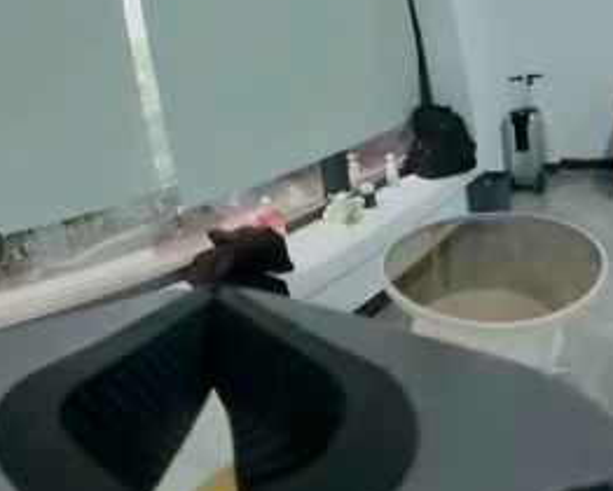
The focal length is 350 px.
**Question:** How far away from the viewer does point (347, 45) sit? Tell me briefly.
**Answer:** Roughly 1.48 m.

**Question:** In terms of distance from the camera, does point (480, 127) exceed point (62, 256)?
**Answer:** Yep.

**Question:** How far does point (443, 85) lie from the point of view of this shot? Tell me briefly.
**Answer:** About 1.99 m.

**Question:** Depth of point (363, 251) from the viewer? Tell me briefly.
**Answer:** Depth: 1.46 m.

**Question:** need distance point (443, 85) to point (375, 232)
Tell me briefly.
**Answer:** ~1.16 m

